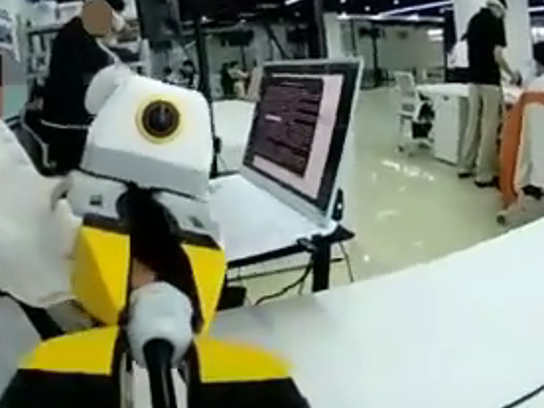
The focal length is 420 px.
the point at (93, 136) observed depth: 23cm.
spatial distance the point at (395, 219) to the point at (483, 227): 68cm.
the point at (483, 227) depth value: 267cm.
